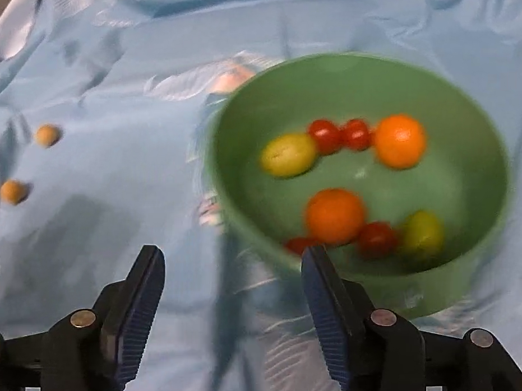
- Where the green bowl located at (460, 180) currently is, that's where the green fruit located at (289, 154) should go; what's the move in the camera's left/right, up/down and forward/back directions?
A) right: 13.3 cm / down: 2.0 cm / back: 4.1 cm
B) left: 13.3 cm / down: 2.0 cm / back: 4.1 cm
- A)
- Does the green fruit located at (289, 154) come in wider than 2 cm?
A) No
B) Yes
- B)
